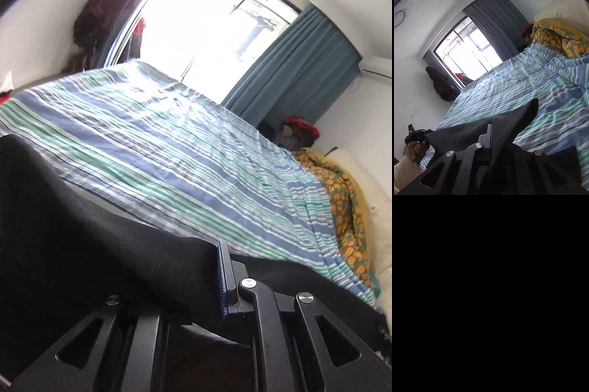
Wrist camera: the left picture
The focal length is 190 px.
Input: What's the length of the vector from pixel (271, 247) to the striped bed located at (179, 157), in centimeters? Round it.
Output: 44 cm
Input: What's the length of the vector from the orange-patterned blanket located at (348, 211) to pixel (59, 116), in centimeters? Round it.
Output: 155 cm
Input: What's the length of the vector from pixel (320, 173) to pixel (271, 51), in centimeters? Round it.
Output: 180 cm
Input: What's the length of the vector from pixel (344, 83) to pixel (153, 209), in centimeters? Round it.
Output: 337 cm
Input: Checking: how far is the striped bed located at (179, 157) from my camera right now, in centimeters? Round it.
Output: 62 cm
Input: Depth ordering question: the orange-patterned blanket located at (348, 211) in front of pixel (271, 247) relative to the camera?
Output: no
